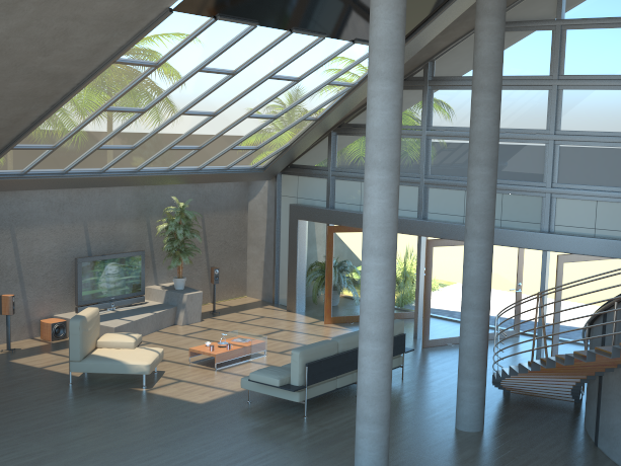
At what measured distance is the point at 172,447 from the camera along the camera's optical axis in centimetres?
1091

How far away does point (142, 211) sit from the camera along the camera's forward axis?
59.0 feet

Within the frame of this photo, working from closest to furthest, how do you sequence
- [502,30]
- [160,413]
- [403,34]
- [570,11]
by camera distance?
[403,34] < [502,30] < [160,413] < [570,11]

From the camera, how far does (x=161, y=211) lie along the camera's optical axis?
1839 centimetres

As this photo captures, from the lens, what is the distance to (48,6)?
10.1 m

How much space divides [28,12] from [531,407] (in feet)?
27.4

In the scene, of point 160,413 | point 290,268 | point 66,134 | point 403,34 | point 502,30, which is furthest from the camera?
point 290,268

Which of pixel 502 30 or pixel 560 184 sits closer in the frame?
pixel 502 30

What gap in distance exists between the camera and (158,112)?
14009 millimetres

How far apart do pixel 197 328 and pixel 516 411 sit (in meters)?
7.01

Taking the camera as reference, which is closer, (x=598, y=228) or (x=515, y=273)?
(x=598, y=228)

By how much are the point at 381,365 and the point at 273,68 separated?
19.6ft

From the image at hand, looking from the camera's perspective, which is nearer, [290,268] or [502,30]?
[502,30]

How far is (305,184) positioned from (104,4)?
8850 millimetres

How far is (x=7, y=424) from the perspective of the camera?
38.2 feet

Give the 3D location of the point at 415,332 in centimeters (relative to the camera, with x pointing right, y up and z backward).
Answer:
(198, -188, -1680)

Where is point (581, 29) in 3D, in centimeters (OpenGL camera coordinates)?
(438, 328, -1432)

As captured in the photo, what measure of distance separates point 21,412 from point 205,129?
5676 mm

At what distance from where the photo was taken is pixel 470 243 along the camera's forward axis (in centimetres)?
1137

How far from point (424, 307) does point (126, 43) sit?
23.9 ft

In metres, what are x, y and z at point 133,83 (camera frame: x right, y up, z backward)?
(-2.44, 2.06, -12.63)

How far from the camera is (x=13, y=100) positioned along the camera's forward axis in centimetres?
1199

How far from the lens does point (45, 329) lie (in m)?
16.1
